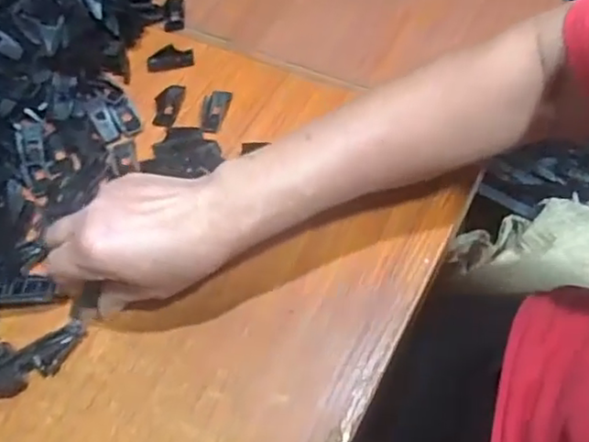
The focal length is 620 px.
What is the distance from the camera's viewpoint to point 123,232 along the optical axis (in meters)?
0.369

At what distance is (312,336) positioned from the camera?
0.416 metres

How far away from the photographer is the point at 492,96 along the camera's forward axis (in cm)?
35.7

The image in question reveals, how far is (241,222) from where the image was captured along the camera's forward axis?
37.3 centimetres

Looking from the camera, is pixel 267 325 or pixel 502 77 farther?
pixel 267 325

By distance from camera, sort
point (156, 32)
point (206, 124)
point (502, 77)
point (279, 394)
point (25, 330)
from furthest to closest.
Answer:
point (156, 32), point (206, 124), point (25, 330), point (279, 394), point (502, 77)

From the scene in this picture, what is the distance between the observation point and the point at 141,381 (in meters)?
0.416

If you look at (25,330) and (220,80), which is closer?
(25,330)

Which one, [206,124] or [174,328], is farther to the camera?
[206,124]

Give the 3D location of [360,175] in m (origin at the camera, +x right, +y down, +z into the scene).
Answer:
(0.041, -0.028, 0.376)

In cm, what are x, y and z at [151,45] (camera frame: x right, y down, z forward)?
(-13.1, -16.2, 56.6)

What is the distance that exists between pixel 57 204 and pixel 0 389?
139mm

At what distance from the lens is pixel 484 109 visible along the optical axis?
0.359m

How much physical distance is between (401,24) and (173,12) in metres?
0.217

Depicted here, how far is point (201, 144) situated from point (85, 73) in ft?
0.423

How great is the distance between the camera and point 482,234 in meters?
0.728

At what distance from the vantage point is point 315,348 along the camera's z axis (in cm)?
41.2

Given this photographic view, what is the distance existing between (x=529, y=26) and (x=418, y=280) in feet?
0.588

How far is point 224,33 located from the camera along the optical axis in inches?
22.17

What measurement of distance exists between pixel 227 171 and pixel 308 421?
0.528 feet

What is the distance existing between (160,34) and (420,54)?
0.243 meters

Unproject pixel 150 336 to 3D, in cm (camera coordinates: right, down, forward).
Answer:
(-9.6, 7.6, 43.0)

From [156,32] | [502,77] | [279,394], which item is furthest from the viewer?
[156,32]
